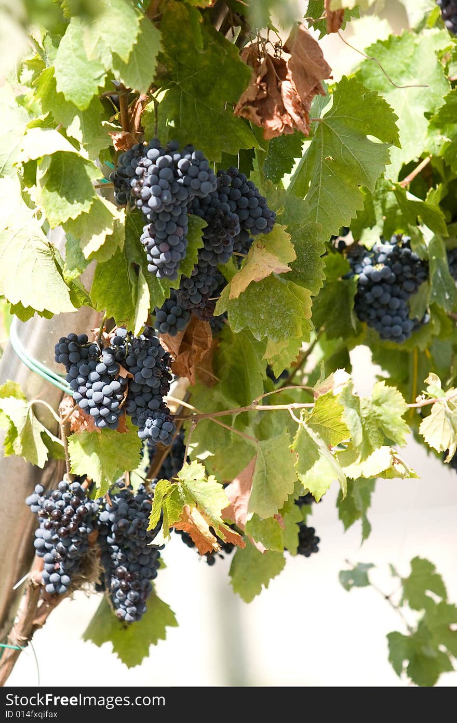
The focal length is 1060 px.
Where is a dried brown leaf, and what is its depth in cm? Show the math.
Position in the image: (284, 86)
Opposite edges: (264, 137), (311, 35)
Size in pixels = √((311 − 264)² + (137 − 35)²) = 112 px
True size ≈ 8.7 cm
Distance from the camera = focal length × true size ÷ size in pixels = 1060 × 8.7 ÷ 112 = 82.3 cm
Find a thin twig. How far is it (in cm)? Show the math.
Position in the image: (380, 66)
Opposite edges: (338, 34), (427, 87)
Size in pixels = √((427 − 338)² + (87 − 34)²) = 104 px
True size ≈ 10.2 cm
Distance from the camera = focal length × true size ÷ size in pixels = 1060 × 10.2 ÷ 104 = 104.0 cm
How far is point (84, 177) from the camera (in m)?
0.789
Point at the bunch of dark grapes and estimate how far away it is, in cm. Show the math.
Position in the image: (219, 241)
Opposite edges: (175, 333), (248, 181)
Size in pixels = √((248 − 175)² + (333 − 181)²) = 169 px
True size ≈ 13.1 cm
Distance from the camera = focal length × true size ÷ size in pixels = 1060 × 13.1 ÷ 169 = 82.2 cm
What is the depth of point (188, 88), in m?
0.829
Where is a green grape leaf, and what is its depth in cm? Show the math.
Position in the image: (345, 155)
Opposite edges: (319, 222), (370, 91)
Size in pixels = √((370 − 319)² + (222 − 91)²) = 141 px
True size ≈ 12.3 cm
Distance from the camera = focal length × true size ÷ size in pixels = 1060 × 12.3 ÷ 141 = 92.5 cm
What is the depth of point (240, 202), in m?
0.814
